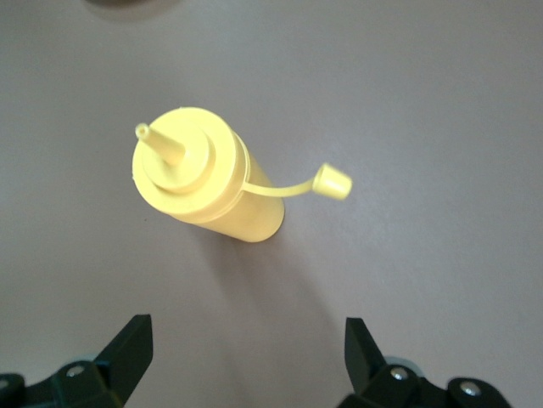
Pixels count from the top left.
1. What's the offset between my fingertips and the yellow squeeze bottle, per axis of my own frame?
left 2.8cm, up 7.7cm, forward 1.0cm
